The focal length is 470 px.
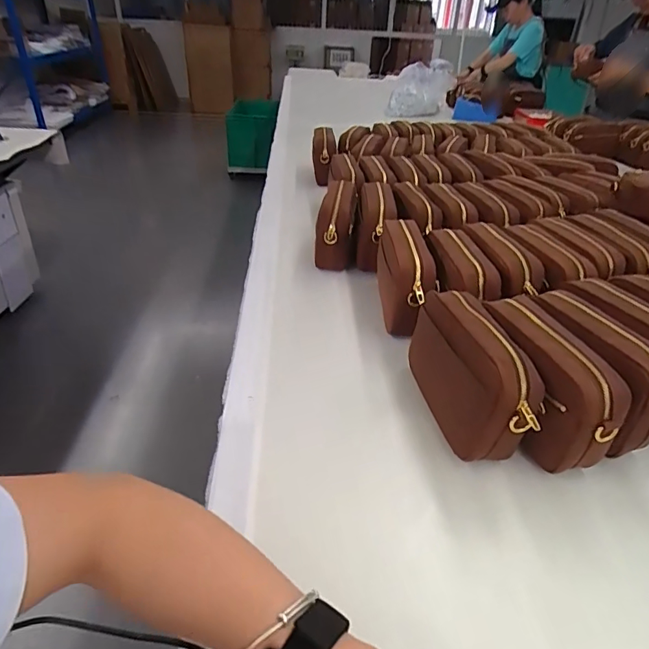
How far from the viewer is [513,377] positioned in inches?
17.61

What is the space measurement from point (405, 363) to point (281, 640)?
0.423 m

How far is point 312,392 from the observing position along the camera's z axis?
2.215ft

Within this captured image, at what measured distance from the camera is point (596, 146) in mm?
1528

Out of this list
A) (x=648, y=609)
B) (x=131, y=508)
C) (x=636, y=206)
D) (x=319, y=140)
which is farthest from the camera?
(x=319, y=140)

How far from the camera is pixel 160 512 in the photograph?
295mm

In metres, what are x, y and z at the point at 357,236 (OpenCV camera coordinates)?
(0.056, -0.152, 0.809)

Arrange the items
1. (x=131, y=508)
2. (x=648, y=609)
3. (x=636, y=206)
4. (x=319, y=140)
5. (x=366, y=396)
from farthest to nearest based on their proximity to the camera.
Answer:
(x=319, y=140) → (x=636, y=206) → (x=366, y=396) → (x=648, y=609) → (x=131, y=508)

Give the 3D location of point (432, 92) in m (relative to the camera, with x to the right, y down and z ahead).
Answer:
(0.507, -1.091, 2.203)

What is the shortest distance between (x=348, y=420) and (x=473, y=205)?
44.6 centimetres

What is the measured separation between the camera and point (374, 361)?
26.54 inches

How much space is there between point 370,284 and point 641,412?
1.584 ft

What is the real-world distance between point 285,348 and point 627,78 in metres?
1.980

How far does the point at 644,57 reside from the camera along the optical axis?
179.7cm

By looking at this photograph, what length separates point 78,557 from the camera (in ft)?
0.876

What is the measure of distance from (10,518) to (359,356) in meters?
0.508

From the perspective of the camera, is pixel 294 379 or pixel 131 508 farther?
pixel 294 379

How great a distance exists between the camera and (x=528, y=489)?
0.488m

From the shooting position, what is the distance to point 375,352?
2.233ft

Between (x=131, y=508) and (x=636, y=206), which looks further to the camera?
(x=636, y=206)

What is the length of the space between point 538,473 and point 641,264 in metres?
0.377

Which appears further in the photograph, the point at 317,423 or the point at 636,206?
the point at 636,206

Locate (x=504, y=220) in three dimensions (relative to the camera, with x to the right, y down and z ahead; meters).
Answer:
(0.306, -0.176, 0.795)
